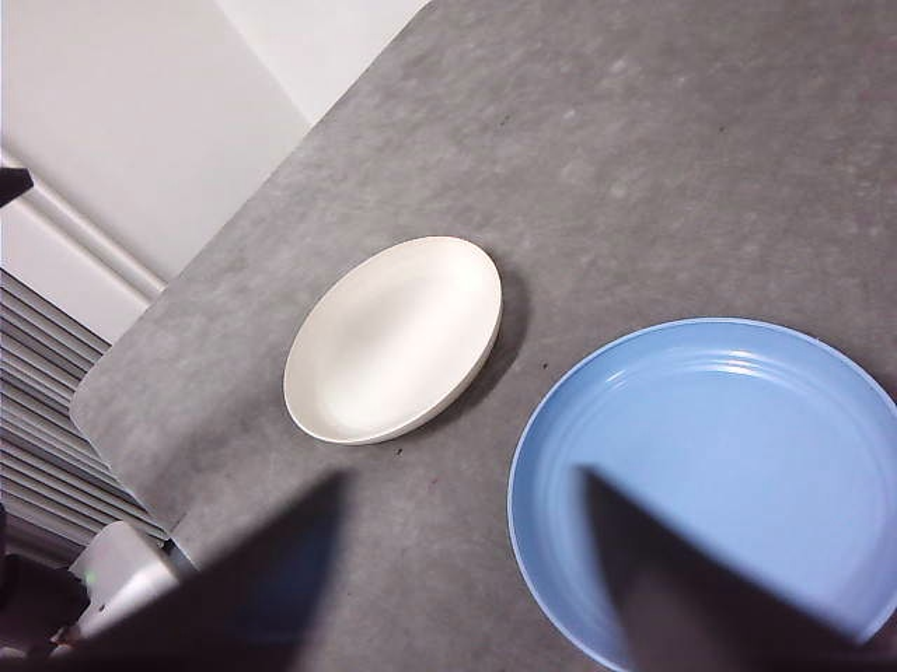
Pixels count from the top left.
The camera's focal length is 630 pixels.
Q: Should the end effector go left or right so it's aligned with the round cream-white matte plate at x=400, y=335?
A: left
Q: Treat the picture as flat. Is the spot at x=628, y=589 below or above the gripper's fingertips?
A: below
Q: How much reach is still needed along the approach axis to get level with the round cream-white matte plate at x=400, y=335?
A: 15.2 in
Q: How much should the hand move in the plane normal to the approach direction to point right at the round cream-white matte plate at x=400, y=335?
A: 2.0 in left, 4.7 in down
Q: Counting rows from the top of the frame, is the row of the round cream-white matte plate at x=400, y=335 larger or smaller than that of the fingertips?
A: smaller
